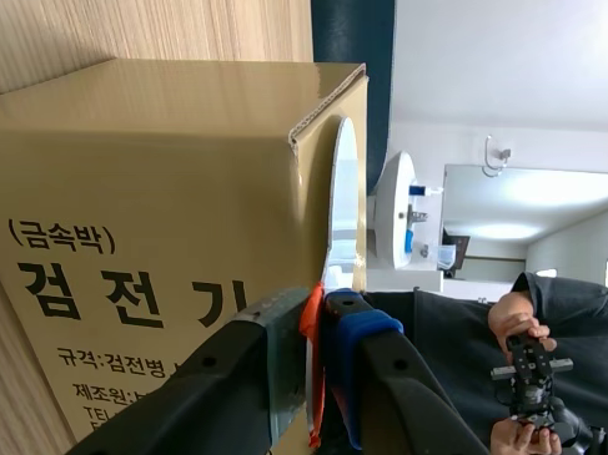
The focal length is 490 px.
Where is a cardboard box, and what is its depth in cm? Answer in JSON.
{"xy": [147, 161], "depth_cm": 11.9}
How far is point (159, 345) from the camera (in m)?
0.15
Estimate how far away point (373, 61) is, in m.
0.56
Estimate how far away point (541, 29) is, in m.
1.76
